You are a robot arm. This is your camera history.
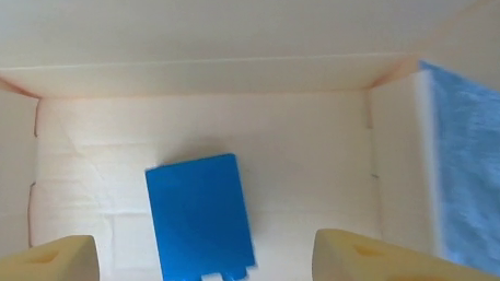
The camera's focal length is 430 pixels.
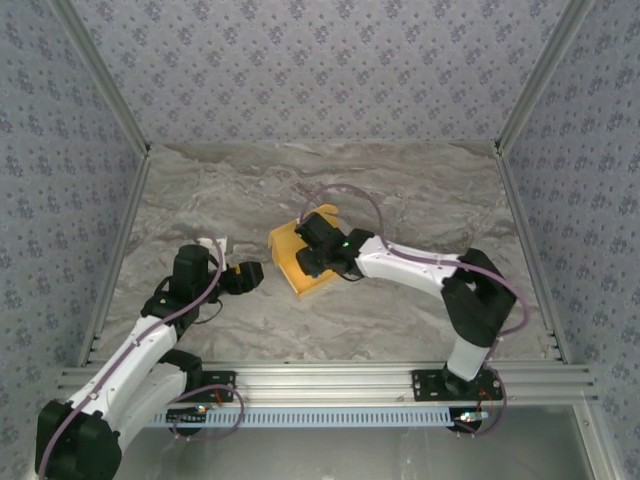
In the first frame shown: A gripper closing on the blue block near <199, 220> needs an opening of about 1.2 inches.
